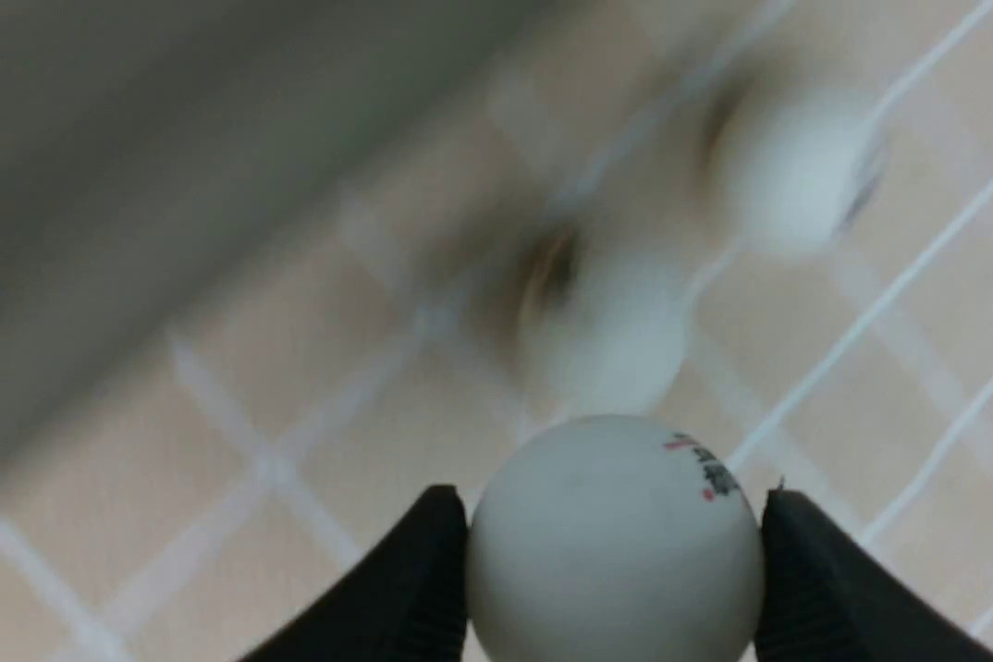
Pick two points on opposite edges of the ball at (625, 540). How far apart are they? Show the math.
Real size ~ 3.6 cm
Endpoints: (469, 540), (760, 540)
Size in the image = 760 - 469 = 291 px
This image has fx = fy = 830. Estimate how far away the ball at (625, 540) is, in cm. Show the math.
Distance = focal length * real size / size in the image = 830 * 3.6 / 291 = 10.3 cm
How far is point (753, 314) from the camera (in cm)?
23.2
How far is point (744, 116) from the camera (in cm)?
22.0
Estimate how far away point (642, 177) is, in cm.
22.5
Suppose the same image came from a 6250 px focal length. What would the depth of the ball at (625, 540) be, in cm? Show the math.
Distance = focal length * real size / size in the image = 6250 * 3.6 / 291 = 77.3 cm
